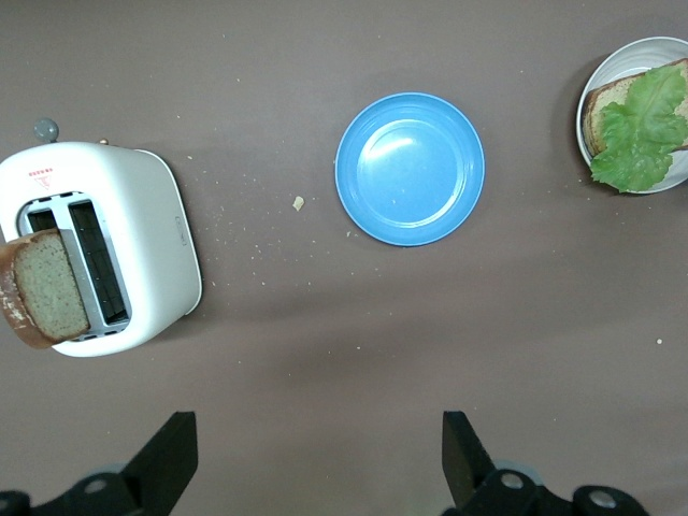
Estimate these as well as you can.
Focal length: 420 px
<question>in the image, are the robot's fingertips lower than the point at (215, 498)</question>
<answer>No.</answer>
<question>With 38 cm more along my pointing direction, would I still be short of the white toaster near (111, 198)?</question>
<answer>no</answer>
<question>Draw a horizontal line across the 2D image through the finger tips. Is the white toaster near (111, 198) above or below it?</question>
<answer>The white toaster near (111, 198) appears above the finger tips in the 2D image.</answer>
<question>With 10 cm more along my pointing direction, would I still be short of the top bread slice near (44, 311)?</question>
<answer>yes</answer>
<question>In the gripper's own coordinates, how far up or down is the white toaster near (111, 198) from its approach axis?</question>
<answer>Go 10.4 cm up.</answer>
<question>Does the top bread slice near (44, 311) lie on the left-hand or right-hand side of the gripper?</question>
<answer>Left, that's it.</answer>
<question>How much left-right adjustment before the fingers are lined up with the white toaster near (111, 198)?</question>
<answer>My estimate is 22.5 cm left.</answer>
